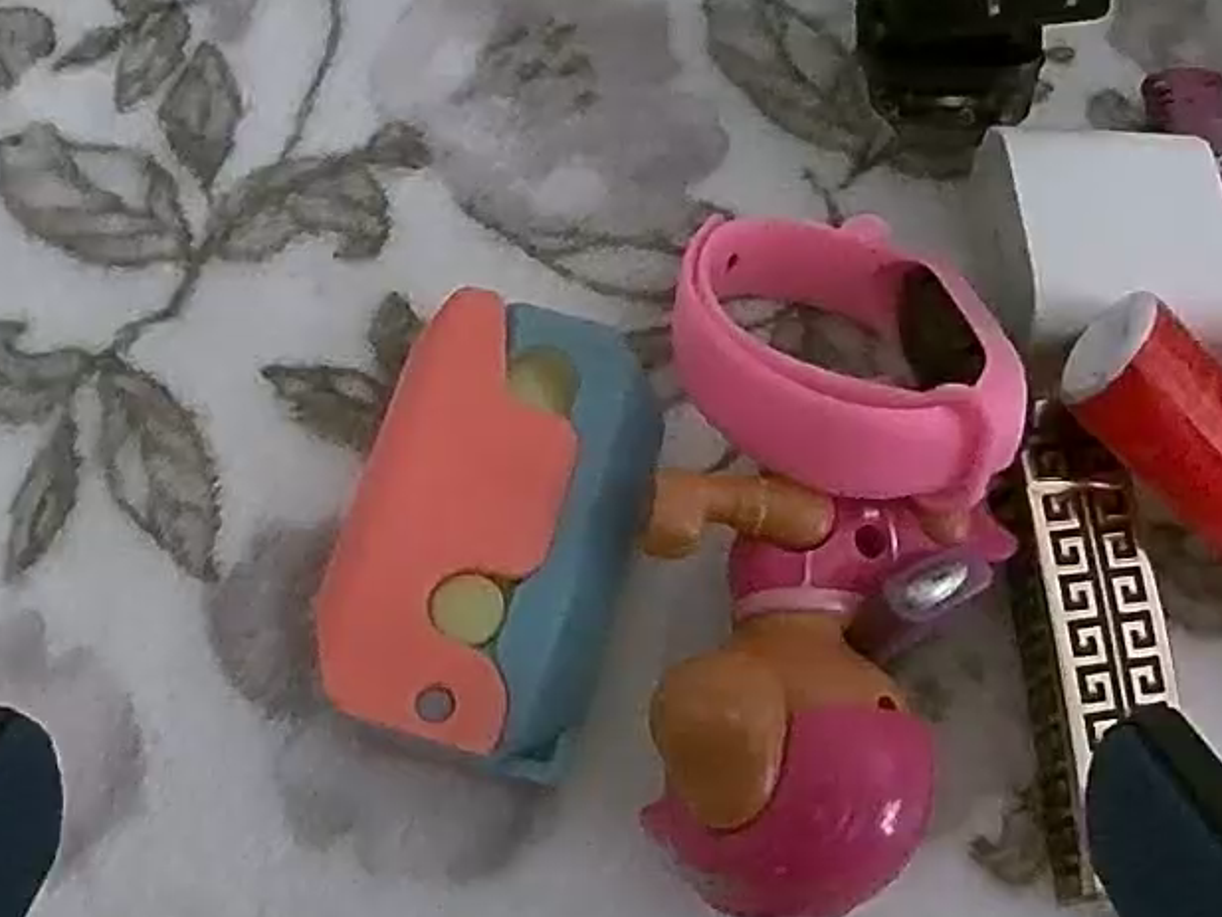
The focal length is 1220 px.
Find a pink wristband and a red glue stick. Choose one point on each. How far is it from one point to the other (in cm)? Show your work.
Pink wristband: pixel (850, 434), depth ≈ 16.2 cm
Red glue stick: pixel (1137, 381), depth ≈ 16.5 cm
Difference across the image ≈ 4.6 cm
Depth difference = 16.5 - 16.2 = 0.3 cm
Straight-line distance = √(difference across the image² + depth difference²) = √(4.6² + 0.3²) = 4.6 cm
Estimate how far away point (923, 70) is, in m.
0.200
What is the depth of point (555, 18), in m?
0.247
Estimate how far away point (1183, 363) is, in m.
0.166
